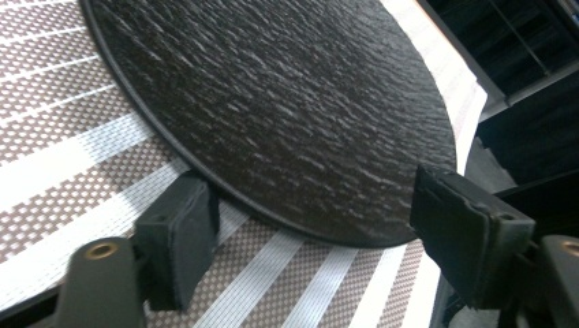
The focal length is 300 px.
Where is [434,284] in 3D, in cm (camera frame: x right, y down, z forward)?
(7.7, 6.4, 15.6)

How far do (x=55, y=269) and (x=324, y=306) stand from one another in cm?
9.0

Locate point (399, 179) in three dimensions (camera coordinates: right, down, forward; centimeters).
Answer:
(5.7, 0.8, 15.3)

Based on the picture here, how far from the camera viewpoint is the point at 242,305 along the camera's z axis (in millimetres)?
101

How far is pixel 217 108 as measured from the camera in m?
0.111

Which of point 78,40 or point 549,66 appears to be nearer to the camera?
point 78,40

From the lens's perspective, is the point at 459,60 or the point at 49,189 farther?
the point at 459,60

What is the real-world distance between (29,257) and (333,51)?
0.172 meters

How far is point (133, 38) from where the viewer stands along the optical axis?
0.319 feet

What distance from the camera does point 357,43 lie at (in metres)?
0.201

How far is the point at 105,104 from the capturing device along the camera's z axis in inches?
4.08

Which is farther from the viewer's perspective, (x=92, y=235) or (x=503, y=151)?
(x=503, y=151)

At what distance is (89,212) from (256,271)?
0.057 m

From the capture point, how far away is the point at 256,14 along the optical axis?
0.512 ft

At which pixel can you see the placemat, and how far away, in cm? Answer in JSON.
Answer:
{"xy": [67, 157], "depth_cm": 9.0}

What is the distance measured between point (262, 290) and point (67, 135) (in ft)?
0.271

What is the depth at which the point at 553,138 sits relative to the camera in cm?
167.5

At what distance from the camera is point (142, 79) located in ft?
0.297
